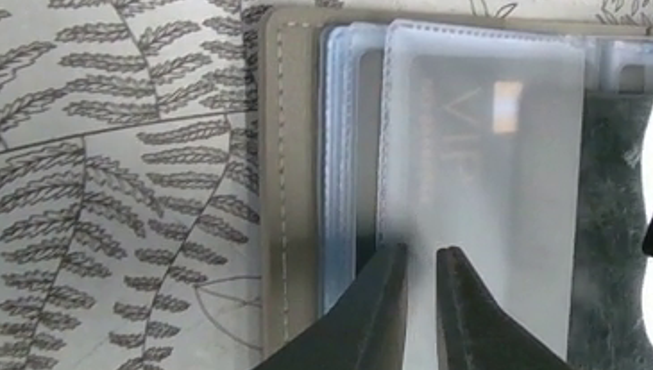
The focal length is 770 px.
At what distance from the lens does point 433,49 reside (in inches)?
6.07

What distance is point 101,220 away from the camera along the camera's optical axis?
0.138 meters

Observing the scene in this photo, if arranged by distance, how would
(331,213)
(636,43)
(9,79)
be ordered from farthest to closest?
(636,43), (331,213), (9,79)

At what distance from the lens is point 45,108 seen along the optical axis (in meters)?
0.133

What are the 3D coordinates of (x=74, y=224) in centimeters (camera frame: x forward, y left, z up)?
(13.7, 4.2, -0.7)

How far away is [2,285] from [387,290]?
6.3 centimetres

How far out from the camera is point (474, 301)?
0.365ft

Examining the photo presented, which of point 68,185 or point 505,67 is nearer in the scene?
point 68,185

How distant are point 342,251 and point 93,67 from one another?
0.056 meters

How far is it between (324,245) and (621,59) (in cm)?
8.6

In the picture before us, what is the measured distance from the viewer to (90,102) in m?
0.135

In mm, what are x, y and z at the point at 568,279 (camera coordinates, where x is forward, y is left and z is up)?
(177, -57, -22)

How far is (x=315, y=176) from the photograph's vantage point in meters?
0.151

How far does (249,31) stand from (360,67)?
0.022 metres

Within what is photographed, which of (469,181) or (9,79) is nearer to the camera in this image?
(9,79)

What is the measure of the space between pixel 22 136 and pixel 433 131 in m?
0.075

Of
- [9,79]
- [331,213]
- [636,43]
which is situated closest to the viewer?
[9,79]

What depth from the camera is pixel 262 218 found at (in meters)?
0.151

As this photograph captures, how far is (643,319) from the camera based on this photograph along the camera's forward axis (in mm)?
188

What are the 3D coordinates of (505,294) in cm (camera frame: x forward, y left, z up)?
(17.0, -4.0, -2.5)

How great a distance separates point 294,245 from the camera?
152mm
